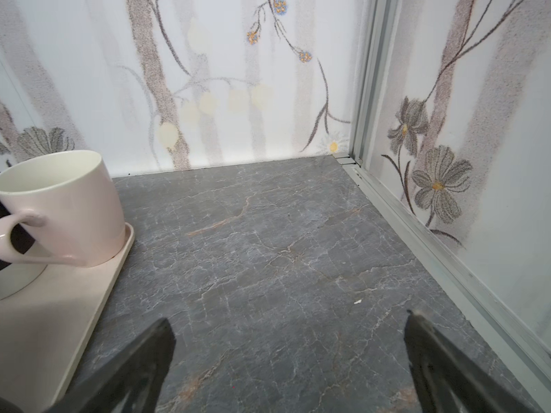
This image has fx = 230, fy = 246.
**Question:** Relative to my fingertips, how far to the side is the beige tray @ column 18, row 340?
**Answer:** 22.8 cm to the left

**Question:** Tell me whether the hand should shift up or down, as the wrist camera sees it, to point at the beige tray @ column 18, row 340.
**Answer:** down

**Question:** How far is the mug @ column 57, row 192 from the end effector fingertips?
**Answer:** ~23.2 cm

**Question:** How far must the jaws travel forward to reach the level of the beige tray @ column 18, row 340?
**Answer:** ~6.7 cm

